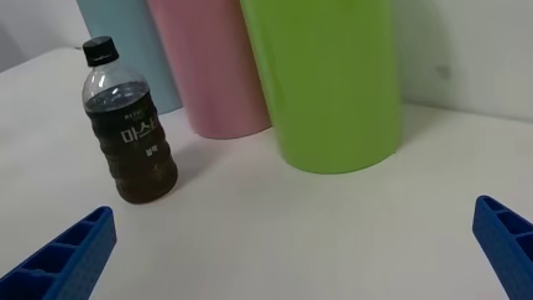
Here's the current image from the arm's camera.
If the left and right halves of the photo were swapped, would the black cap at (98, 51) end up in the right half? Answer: Yes.
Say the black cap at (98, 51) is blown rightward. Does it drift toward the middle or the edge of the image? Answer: The middle.
